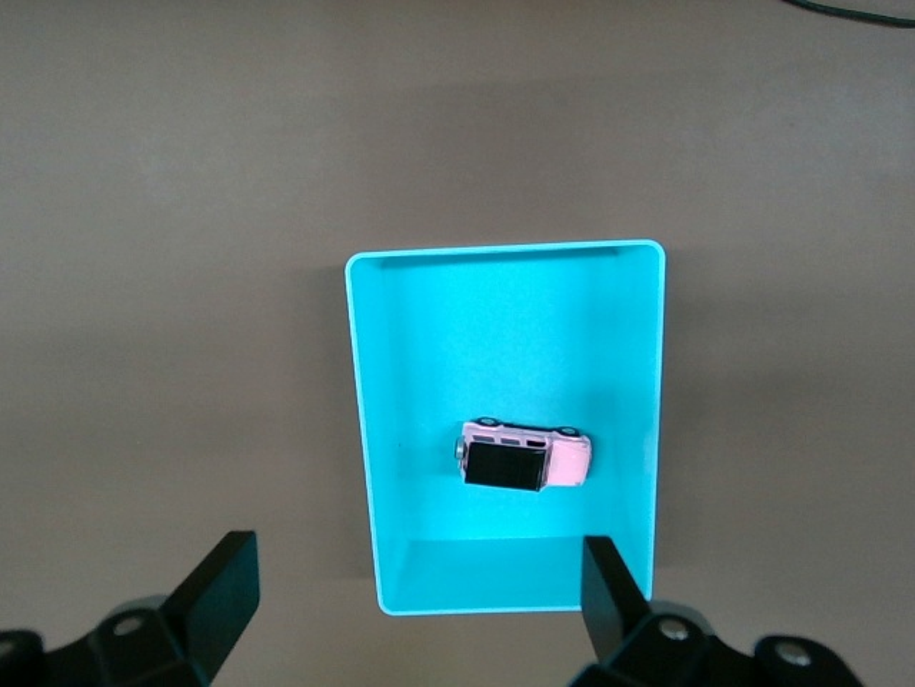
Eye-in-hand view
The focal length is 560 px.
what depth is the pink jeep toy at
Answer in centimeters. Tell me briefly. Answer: About 50.5 cm from the camera.
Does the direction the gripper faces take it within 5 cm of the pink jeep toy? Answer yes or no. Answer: No
